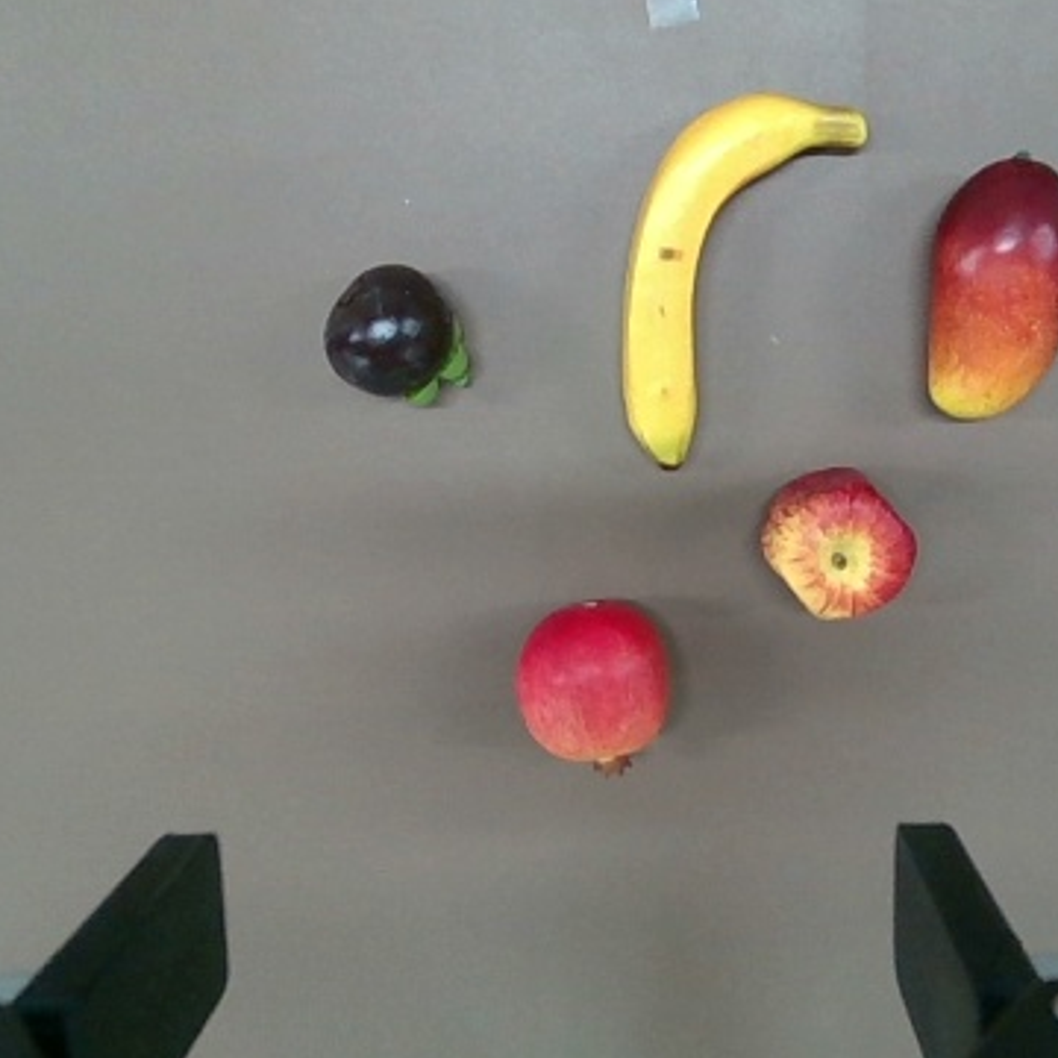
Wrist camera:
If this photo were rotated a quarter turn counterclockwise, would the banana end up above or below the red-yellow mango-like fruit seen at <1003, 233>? Below.
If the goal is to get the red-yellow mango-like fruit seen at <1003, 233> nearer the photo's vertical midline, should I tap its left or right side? Right.
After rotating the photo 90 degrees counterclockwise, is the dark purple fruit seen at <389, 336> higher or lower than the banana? Lower.
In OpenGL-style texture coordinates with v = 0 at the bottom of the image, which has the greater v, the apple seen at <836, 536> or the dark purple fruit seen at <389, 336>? The dark purple fruit.
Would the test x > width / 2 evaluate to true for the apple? Yes.
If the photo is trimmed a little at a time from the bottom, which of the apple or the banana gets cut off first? The apple.
